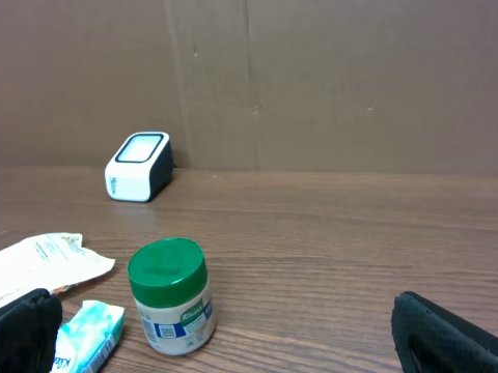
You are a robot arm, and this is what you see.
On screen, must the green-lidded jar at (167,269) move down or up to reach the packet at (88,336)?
down
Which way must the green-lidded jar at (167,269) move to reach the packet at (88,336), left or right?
left
